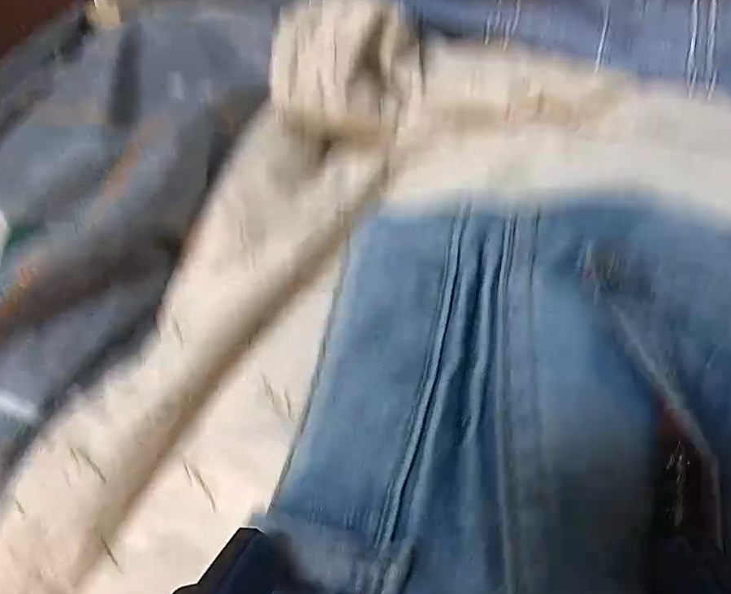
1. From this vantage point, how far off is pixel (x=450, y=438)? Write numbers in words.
One hundred eighteen millimetres.
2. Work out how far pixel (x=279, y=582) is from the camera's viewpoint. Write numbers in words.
One hundred one millimetres.
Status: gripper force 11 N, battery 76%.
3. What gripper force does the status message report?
The reported gripper force is 11 N.
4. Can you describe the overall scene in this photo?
The photo is a blurry close-up of several pieces of fabric or clothing lying together. A blue denim item with stitched seams is on the right, beside cream fabric with small dark marks, and there is grey fabric on the left. A dark gripper tip is partly visible at the bottom edge.
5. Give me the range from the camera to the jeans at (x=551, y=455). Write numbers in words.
One hundred seven millimetres.
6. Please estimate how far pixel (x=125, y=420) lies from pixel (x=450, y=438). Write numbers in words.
One hundred forty-six millimetres.
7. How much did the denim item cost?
The photo can't show what the denim item cost.
